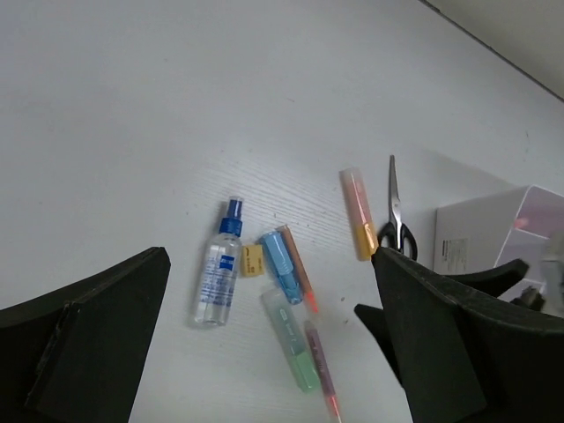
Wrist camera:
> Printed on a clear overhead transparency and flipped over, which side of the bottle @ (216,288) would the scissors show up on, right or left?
left
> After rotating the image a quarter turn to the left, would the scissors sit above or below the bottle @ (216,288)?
above
